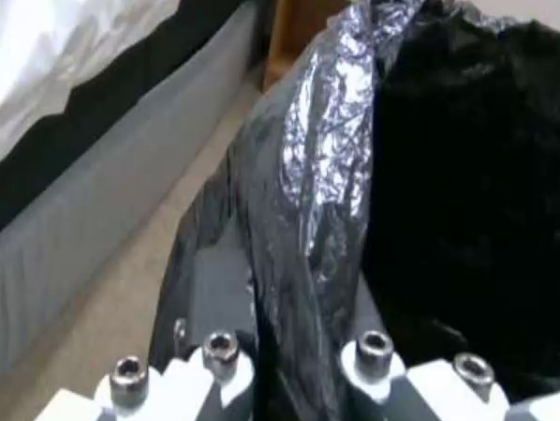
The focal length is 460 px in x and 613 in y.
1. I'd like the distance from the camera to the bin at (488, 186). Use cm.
21.0
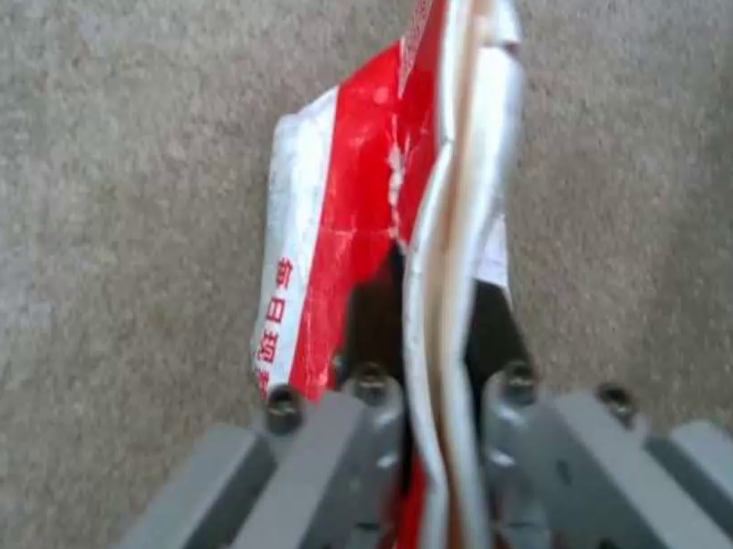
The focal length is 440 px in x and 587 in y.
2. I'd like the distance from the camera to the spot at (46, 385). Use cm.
13.2
